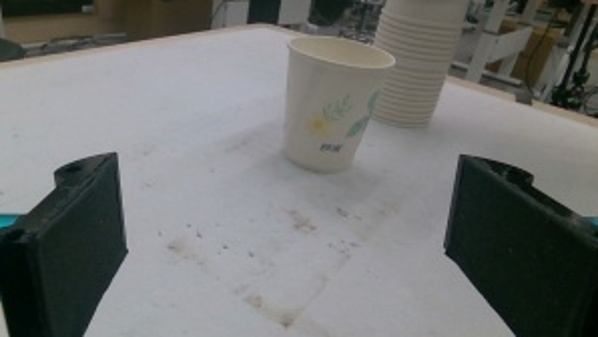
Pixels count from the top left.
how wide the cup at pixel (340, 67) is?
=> 55 mm.
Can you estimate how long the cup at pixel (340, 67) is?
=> 100 mm.
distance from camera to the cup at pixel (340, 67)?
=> 262 mm.
